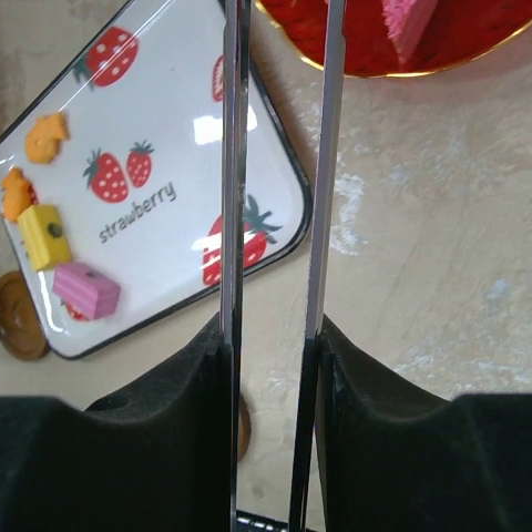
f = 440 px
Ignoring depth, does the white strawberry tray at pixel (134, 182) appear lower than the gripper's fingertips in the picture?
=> no
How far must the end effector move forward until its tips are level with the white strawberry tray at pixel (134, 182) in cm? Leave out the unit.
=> 24.7
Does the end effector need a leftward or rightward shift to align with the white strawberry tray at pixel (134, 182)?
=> left
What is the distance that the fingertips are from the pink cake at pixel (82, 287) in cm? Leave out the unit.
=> 33.3
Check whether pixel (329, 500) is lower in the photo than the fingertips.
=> yes
